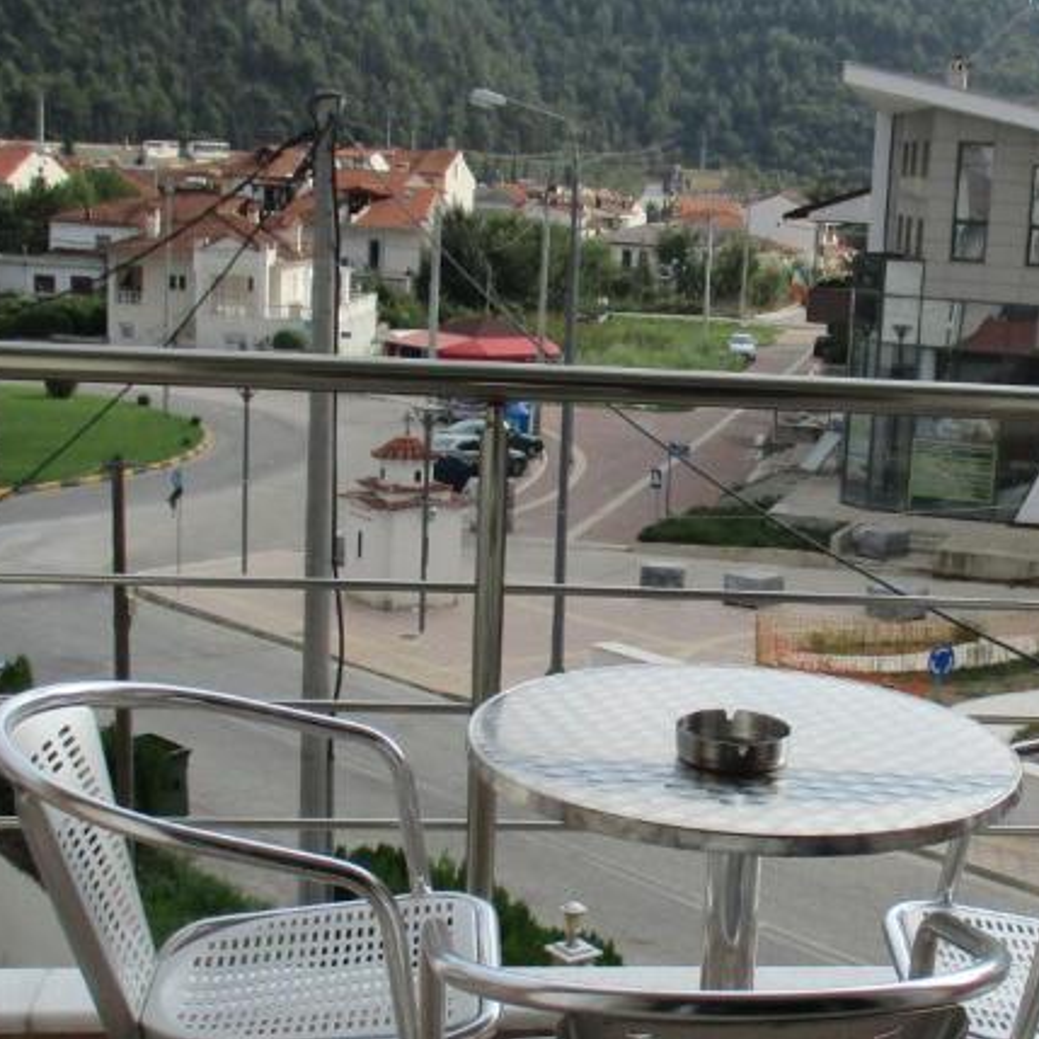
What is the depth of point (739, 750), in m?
1.89
